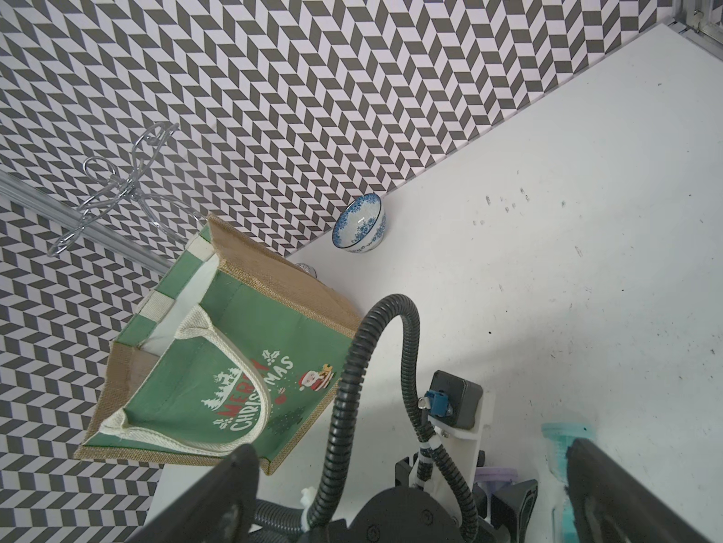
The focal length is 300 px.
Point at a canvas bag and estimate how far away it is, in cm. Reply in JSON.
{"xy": [240, 329], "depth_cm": 35.6}
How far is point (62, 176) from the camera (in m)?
0.635
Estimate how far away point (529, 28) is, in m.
0.471
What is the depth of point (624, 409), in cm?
27.1
